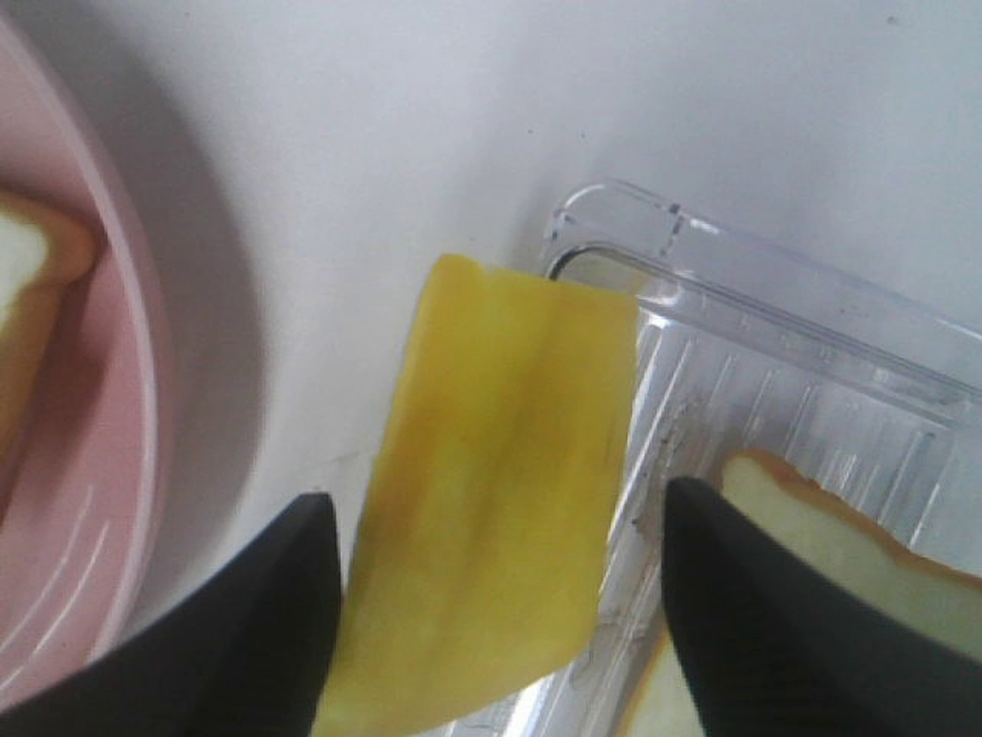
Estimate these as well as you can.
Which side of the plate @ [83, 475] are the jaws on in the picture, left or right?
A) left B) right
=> B)
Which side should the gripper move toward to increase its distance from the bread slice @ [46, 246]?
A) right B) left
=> A)
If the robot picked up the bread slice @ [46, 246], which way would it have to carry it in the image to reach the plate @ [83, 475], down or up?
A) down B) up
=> A)
